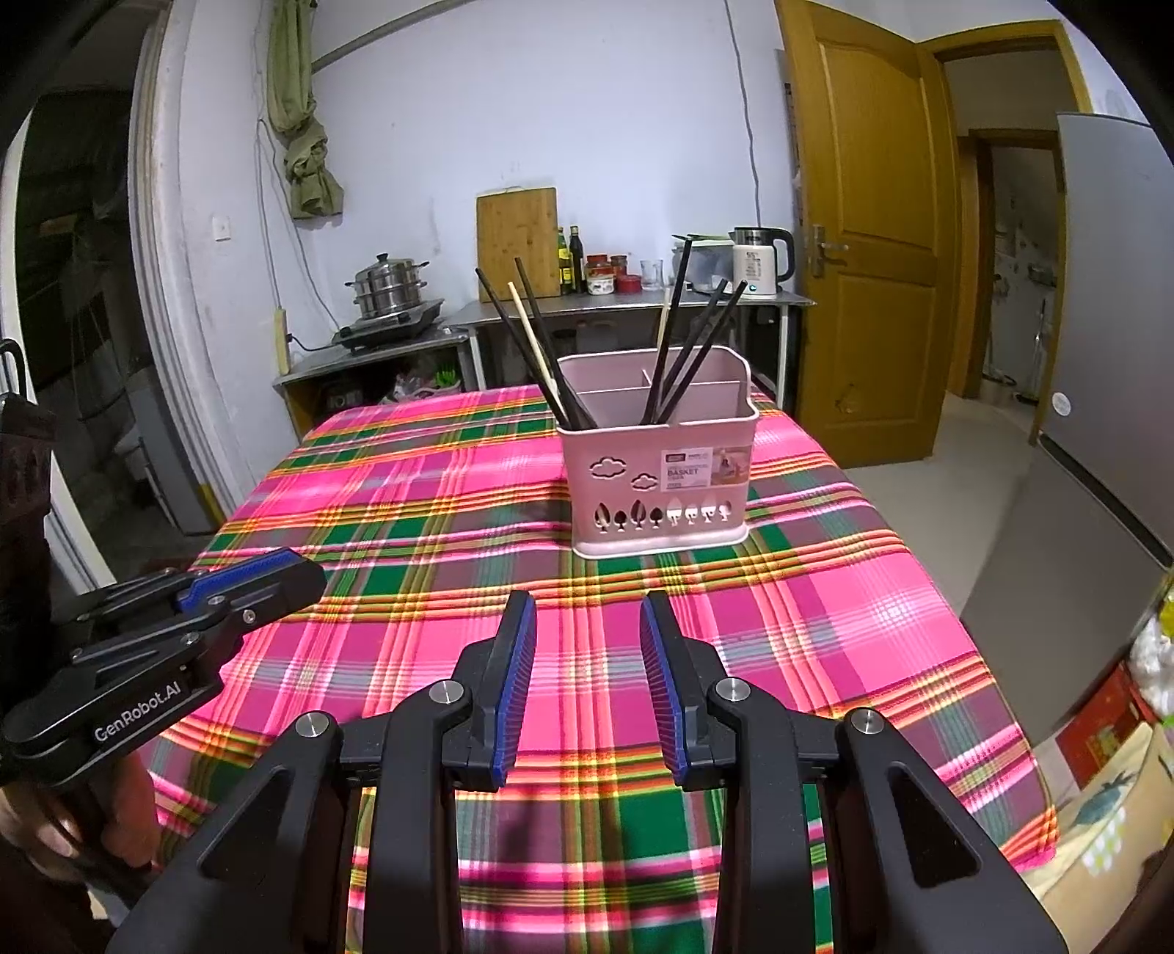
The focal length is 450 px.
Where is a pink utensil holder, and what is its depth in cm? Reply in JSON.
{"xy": [658, 488], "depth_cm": 33.5}
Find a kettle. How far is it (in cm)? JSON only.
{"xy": [756, 266], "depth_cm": 120.4}
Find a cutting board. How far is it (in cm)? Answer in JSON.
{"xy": [515, 223], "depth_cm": 147.6}
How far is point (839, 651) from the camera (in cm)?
25.4
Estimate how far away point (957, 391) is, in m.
2.29
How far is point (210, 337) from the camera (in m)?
0.95
